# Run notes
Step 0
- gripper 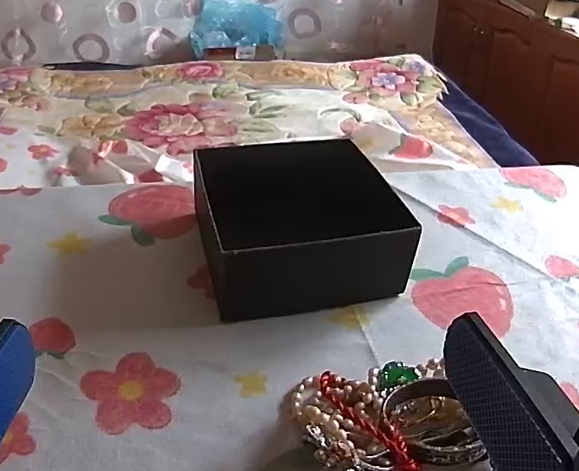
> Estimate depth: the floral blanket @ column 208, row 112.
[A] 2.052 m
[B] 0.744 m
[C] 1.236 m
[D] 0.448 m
C
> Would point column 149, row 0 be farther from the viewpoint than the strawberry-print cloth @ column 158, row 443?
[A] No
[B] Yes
B
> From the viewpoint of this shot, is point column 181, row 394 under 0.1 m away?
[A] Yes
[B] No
B
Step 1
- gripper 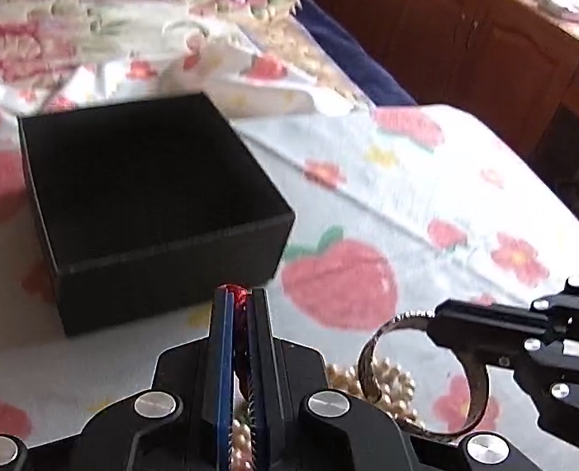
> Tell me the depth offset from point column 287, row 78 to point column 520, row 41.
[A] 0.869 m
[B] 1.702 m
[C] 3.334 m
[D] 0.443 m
D
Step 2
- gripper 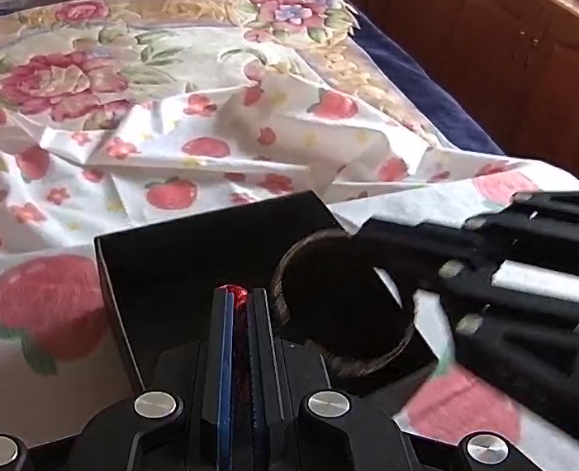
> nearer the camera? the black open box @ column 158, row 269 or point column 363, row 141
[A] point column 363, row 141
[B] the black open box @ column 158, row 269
B
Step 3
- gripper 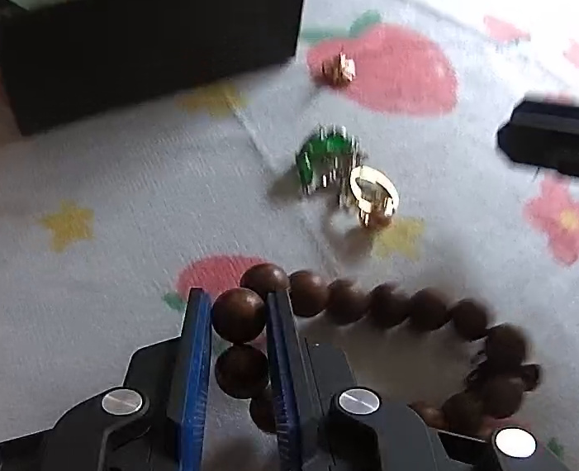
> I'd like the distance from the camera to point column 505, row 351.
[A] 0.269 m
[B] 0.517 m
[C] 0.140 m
C
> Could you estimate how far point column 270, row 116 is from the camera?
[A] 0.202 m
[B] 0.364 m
A
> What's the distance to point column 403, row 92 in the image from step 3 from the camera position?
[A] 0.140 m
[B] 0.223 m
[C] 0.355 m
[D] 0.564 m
B
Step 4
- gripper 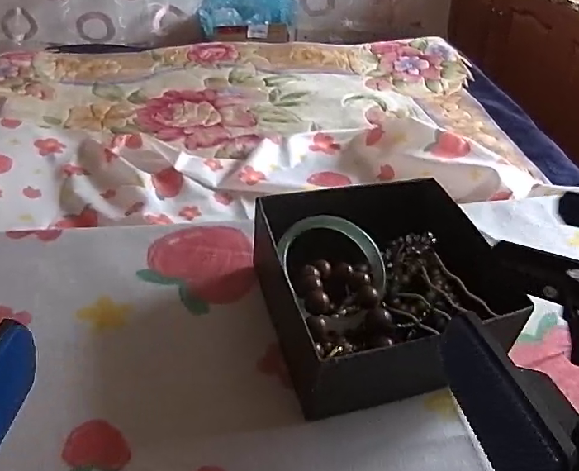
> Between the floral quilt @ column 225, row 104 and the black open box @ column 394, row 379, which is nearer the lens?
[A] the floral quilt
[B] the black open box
B
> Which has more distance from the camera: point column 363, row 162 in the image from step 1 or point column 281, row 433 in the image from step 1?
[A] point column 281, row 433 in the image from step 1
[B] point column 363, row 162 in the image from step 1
B
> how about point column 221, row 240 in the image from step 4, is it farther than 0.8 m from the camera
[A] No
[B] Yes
A
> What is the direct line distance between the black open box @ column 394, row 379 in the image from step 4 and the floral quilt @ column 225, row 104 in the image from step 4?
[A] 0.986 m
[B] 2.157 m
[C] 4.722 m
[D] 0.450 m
A
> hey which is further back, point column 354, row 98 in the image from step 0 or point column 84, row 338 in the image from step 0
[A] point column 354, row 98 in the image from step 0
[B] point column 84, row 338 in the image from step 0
A
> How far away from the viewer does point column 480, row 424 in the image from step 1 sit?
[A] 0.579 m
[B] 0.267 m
B
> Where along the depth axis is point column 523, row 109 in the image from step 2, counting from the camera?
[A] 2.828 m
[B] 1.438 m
B
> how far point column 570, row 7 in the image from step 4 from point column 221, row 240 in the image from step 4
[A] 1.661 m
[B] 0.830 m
A
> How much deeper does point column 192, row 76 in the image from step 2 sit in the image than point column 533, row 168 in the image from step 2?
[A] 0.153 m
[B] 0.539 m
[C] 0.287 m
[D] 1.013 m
B
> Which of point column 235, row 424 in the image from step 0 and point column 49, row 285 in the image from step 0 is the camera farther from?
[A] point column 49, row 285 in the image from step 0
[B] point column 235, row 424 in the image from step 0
A
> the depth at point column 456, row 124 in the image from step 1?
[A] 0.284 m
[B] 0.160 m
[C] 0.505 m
C
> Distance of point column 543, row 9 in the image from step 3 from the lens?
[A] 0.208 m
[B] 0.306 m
B
